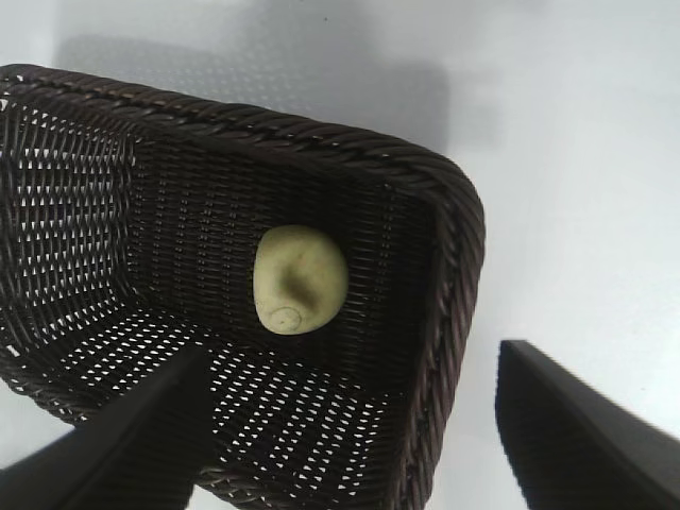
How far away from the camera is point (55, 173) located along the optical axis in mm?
358

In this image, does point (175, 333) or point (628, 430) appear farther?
point (175, 333)

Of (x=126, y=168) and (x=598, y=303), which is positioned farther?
(x=126, y=168)

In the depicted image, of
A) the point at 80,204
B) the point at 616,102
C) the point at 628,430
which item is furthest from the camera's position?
the point at 80,204

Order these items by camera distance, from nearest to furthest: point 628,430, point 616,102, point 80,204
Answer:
1. point 628,430
2. point 616,102
3. point 80,204

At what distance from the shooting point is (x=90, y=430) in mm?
85

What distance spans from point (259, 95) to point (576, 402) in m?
0.294

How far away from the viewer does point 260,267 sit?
1.040 feet

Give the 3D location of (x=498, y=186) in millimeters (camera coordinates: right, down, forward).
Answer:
(85, -31, 299)

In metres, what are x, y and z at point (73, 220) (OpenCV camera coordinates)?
(-0.181, -0.015, 0.374)

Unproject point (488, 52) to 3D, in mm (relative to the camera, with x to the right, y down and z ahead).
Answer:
(77, -101, 291)

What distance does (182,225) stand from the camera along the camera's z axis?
15.11 inches

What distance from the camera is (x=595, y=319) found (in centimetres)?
29.2

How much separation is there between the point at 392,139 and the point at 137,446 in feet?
0.514

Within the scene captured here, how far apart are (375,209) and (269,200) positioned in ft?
0.237

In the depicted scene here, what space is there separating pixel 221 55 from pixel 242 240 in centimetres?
11.9

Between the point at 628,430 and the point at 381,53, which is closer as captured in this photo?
the point at 628,430

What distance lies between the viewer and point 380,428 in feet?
1.045

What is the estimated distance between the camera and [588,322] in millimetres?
294

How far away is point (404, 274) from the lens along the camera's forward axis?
1.067 ft

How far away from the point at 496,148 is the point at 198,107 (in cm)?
15.6

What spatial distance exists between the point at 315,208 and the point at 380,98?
0.078 meters

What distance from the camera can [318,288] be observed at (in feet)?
1.035
